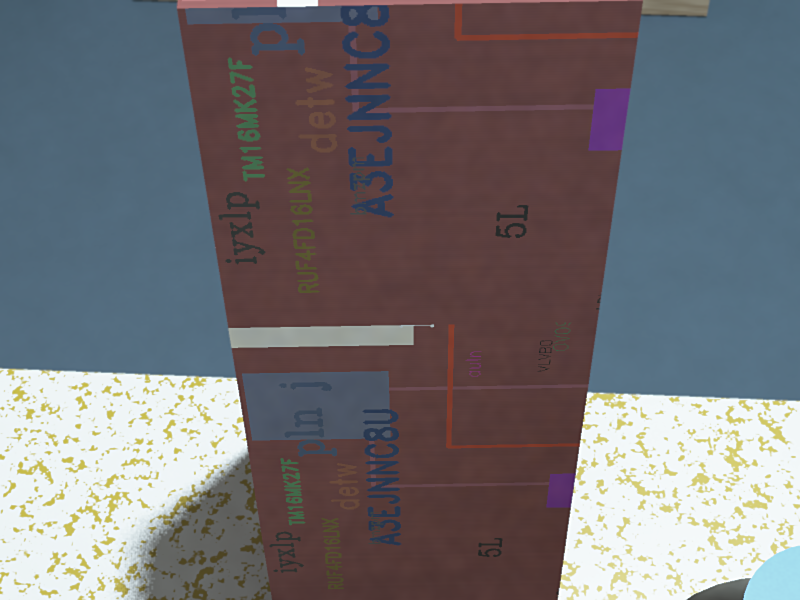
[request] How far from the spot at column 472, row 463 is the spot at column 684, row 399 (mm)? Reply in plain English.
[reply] Measured point to point, the spot at column 684, row 399 and the spot at column 472, row 463 are 130mm apart.
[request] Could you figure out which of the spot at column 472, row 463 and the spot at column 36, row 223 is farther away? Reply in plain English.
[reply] Of the pair the spot at column 472, row 463 and the spot at column 36, row 223, the one farther out is the spot at column 36, row 223.
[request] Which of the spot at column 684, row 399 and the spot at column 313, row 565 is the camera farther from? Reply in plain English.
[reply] From the camera's viewpoint, the farther of the spot at column 684, row 399 and the spot at column 313, row 565 is the spot at column 684, row 399.
